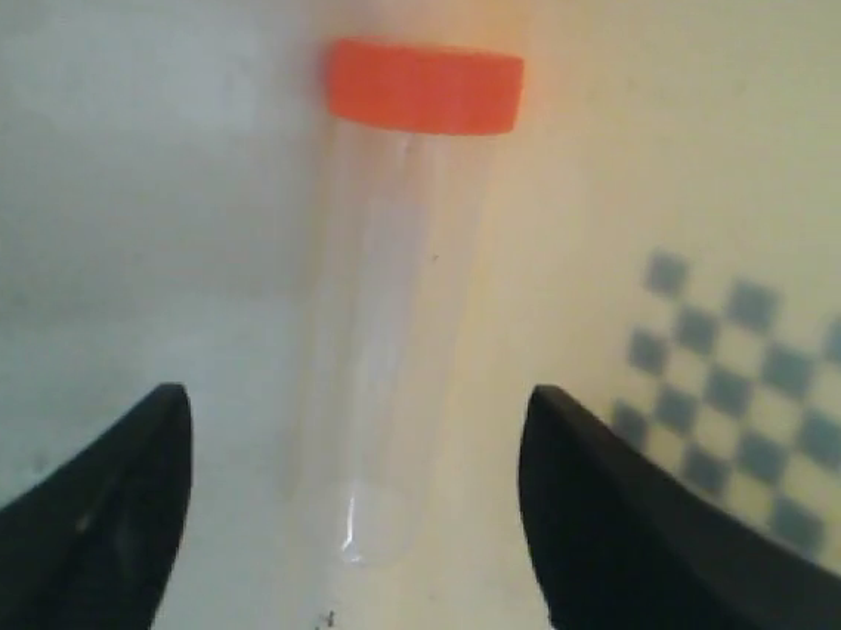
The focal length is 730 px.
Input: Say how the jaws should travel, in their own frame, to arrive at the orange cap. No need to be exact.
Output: right 0 centimetres, up 5 centimetres, forward 2 centimetres
